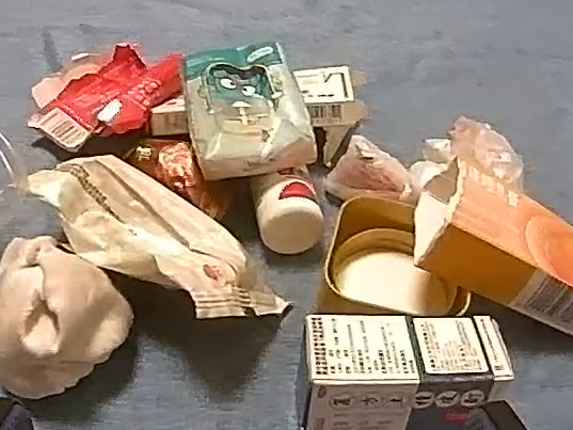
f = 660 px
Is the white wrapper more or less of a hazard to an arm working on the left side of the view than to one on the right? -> More
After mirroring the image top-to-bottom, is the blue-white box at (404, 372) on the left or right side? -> Right
